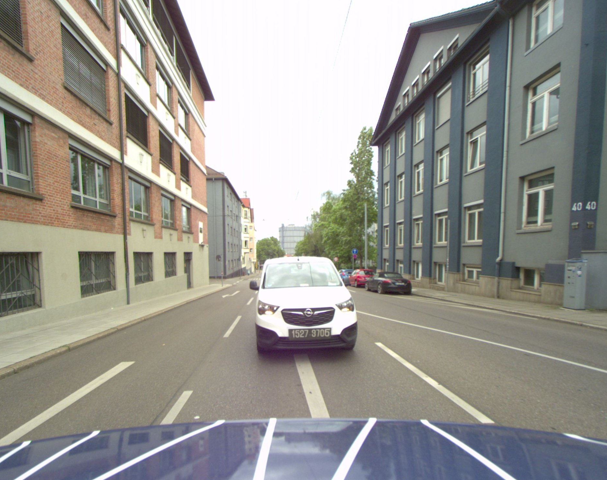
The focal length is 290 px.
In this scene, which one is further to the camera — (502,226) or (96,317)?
(502,226)

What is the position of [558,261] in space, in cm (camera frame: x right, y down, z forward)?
(930, 87, 1193)

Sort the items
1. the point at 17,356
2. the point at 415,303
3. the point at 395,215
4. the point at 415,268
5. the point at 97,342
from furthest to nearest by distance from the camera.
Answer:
the point at 395,215 > the point at 415,268 > the point at 415,303 > the point at 97,342 > the point at 17,356

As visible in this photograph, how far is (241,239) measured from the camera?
182 ft

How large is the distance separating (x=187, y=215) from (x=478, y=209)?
19.2 m

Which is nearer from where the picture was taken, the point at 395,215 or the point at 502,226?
the point at 502,226

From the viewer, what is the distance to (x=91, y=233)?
9854mm

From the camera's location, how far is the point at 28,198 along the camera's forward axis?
7183 mm

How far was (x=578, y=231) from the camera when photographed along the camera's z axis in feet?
36.5

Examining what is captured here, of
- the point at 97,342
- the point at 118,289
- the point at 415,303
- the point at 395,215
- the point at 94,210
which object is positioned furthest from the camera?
the point at 395,215

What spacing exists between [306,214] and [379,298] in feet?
160

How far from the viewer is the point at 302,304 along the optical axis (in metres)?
4.85

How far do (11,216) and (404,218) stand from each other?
23718mm

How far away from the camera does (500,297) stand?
47.0 ft

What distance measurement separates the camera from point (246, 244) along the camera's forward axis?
67.3m

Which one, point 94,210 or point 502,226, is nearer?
point 94,210

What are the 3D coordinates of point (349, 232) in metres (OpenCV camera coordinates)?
(6.14, -0.90, 43.10)

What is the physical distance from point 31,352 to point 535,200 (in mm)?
19080

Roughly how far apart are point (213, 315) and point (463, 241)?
46.6 feet

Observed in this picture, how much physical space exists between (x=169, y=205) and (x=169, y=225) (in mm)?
1575

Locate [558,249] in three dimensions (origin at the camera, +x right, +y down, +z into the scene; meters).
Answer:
(9.30, 0.45, 11.98)

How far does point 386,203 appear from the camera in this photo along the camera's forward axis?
29342mm

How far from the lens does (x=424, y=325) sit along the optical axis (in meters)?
8.67
